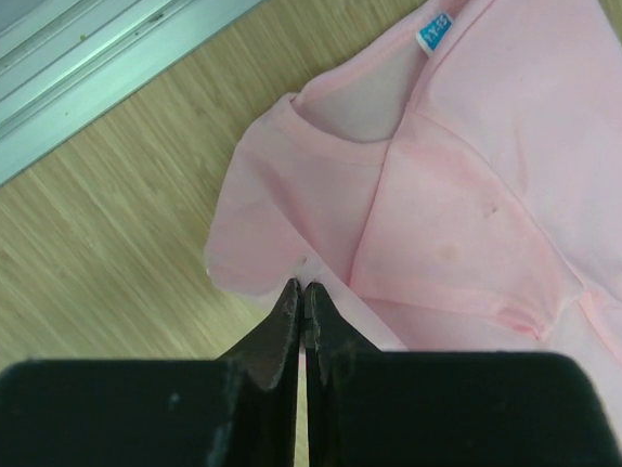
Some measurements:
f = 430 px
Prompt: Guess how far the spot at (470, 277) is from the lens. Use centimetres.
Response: about 29.7 centimetres

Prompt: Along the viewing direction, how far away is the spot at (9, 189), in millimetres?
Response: about 263 millimetres

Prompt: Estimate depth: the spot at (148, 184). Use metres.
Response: about 0.268 metres

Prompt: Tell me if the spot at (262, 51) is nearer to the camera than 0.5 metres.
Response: yes

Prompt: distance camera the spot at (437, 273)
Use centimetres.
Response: about 29.4 centimetres

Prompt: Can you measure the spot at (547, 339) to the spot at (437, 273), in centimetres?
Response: about 10.8 centimetres

